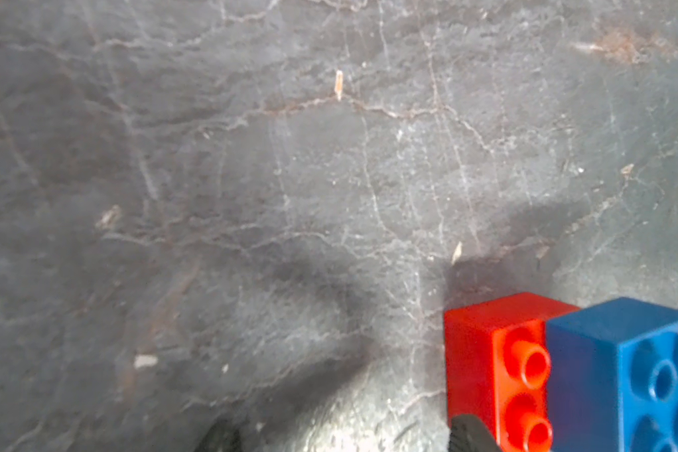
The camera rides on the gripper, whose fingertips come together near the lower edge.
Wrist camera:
fingertip line-up move for the blue lego brick at (635,359) = right: 66mm and up: 13mm
depth at the blue lego brick at (635,359) = 99mm
